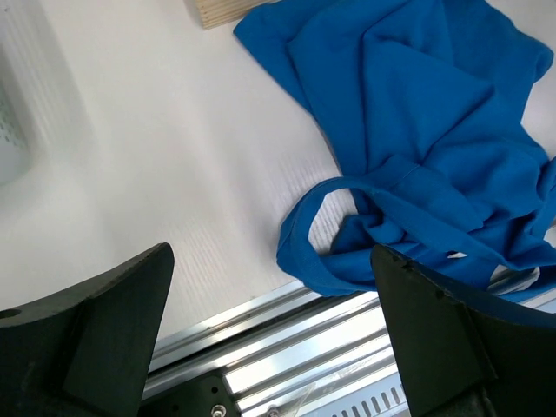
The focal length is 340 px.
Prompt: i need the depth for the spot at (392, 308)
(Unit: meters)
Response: Estimated at 0.129 m.

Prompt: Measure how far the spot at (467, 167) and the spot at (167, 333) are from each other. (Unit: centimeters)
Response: 31.8 cm or so.

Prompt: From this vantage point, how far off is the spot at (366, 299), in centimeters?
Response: Its depth is about 33.5 cm.

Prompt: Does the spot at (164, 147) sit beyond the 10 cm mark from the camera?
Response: yes

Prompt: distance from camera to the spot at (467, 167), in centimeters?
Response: 30.2 cm.

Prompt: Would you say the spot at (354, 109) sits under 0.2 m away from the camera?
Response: no

